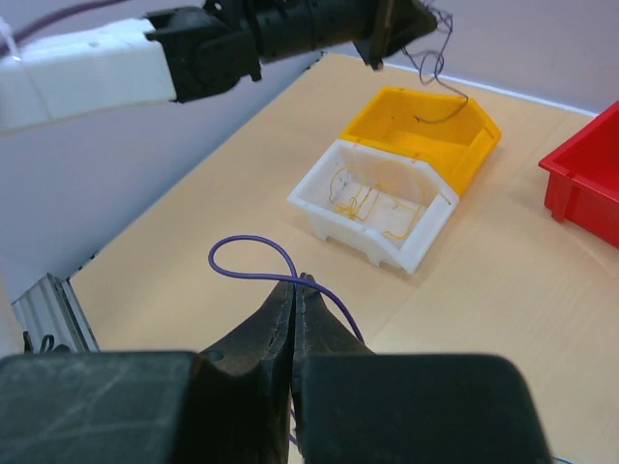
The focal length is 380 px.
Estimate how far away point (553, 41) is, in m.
0.488
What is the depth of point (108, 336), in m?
0.580
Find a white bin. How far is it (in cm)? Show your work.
Location: (383, 203)
Opposite edges: (310, 170), (439, 232)
Size in pixels = √((439 − 310)² + (232 − 170)²) = 143 px
Physical size ≈ 18.6 cm
Depth = focal length × physical size ÷ size in pixels = 380 × 18.6 ÷ 143 = 49.4 cm
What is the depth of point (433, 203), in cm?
46.3
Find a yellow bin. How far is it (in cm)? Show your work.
Location: (456, 145)
Opposite edges: (371, 101), (486, 157)
Size in pixels = √((486 − 371)² + (157 − 101)²) = 128 px
Physical size ≈ 18.2 cm
Depth = focal length × physical size ÷ size in pixels = 380 × 18.2 ÷ 128 = 54.0 cm
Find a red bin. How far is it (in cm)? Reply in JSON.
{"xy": [583, 166], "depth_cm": 43.5}
